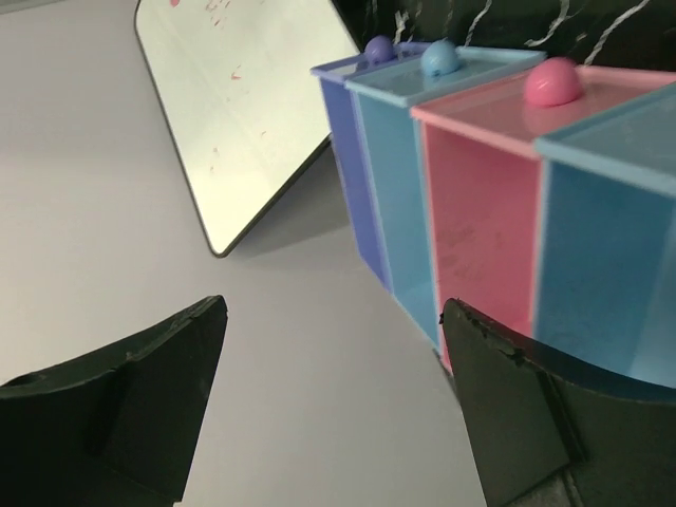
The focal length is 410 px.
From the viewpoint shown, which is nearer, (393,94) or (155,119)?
(393,94)

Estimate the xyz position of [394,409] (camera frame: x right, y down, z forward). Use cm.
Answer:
(6.5, 18.0, 48.6)

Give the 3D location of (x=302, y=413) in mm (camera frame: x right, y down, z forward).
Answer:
(-42, 180, 472)

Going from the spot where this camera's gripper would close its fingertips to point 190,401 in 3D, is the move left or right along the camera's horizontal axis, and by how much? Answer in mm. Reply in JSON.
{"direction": "left", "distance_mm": 41}

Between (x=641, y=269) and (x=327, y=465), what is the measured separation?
1.289 feet

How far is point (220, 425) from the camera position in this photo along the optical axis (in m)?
0.46

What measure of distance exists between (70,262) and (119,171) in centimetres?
13.3

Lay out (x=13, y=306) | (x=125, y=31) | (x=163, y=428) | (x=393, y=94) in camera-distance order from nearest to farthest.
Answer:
(x=163, y=428), (x=393, y=94), (x=13, y=306), (x=125, y=31)

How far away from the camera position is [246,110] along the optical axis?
0.43 meters

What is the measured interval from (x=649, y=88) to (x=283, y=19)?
0.33 m

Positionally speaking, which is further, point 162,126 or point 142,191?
point 162,126

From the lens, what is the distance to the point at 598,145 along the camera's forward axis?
0.11 metres

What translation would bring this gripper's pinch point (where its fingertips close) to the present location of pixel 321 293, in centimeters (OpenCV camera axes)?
(-2.1, 2.6, 37.2)

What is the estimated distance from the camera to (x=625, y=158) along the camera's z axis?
10.0cm

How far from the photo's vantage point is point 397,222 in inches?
11.30

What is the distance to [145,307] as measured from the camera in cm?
48.8

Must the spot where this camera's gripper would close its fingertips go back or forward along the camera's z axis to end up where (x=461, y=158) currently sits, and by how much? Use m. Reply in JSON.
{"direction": "forward", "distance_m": 0.048}

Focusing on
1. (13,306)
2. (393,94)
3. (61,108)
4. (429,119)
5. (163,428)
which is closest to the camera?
(163,428)

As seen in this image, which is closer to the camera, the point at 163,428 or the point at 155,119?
the point at 163,428

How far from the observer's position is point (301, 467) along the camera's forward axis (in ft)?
1.49

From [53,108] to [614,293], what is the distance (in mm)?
673

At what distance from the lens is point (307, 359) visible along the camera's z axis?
49.3 centimetres

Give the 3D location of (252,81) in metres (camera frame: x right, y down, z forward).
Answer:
(-0.090, -0.181, 0.424)

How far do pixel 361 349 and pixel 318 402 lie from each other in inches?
3.21

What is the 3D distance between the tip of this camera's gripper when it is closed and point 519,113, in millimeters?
99

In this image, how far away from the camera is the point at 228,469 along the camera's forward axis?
17.47 inches

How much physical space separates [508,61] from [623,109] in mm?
96
